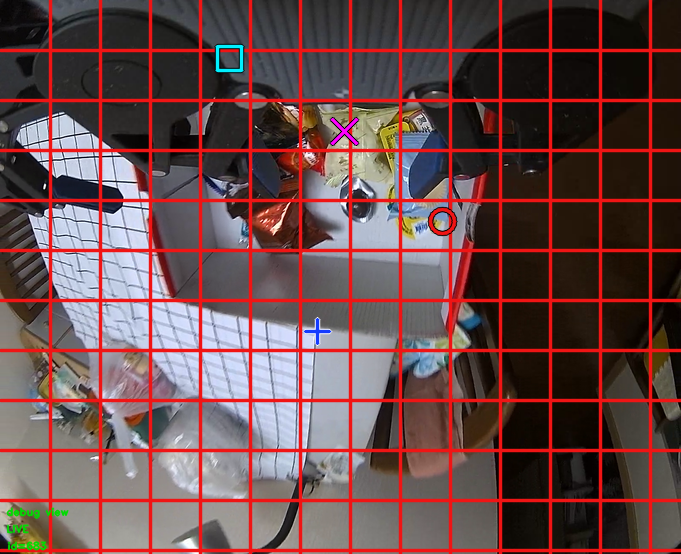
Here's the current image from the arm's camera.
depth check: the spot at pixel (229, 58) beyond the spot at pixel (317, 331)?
No.
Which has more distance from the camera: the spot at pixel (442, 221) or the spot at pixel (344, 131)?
The spot at pixel (442, 221).
